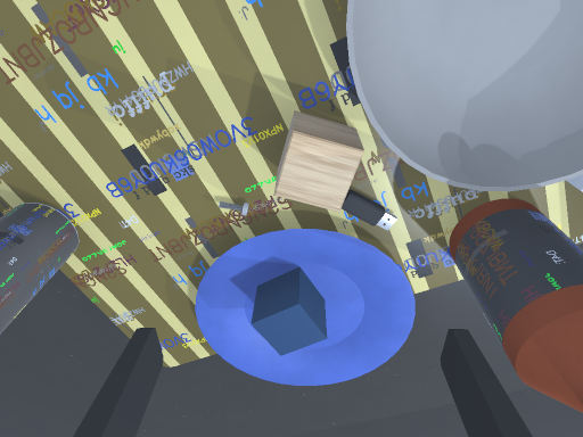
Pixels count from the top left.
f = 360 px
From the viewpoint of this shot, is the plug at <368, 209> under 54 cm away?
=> yes
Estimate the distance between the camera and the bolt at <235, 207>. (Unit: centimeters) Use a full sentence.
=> The range from the camera to the bolt at <235, 207> is 26.8 cm.
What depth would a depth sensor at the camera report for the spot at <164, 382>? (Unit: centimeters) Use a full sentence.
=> The distance from the camera to the spot at <164, 382> is 39.4 cm.
